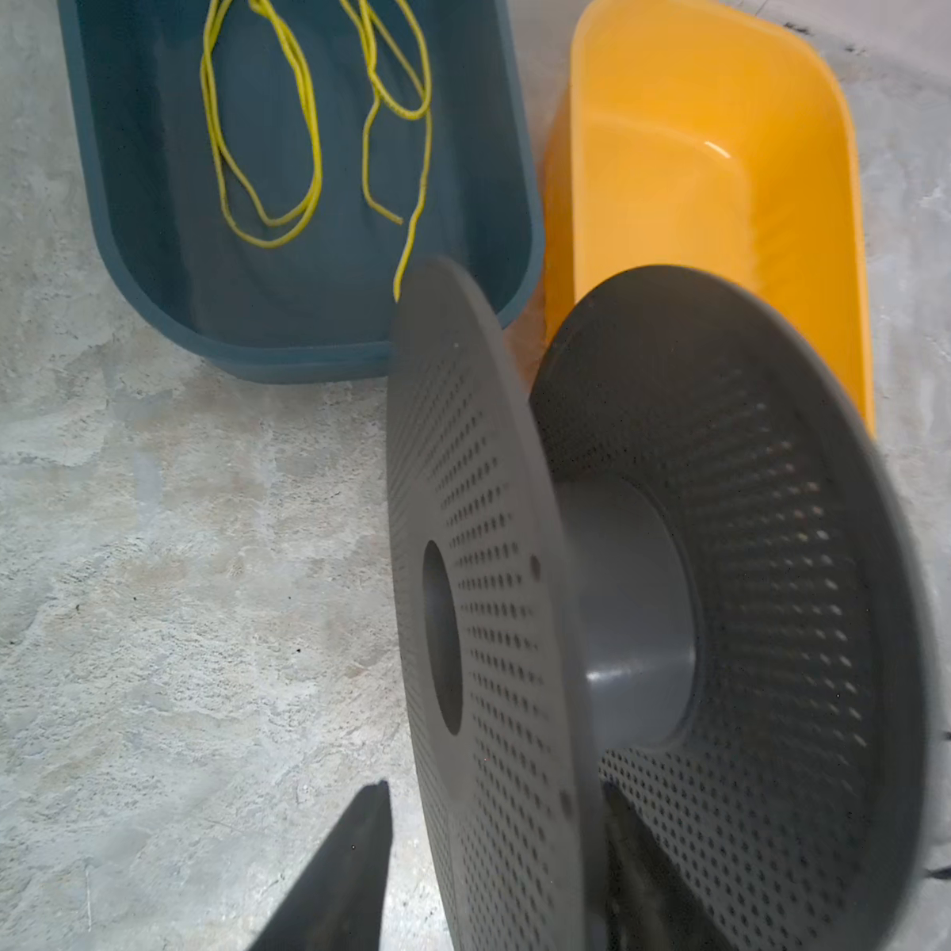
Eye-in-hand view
(1) Which way should the blue bin at <286, 315> be pushed to move it toward the nearest side edge of the photo, left or right?
A: left
B: right
Solution: A
(2) If the yellow bin at <703, 163> is the target, which direction of camera turn would correct the aim, left or right?
A: right
B: left
Solution: A
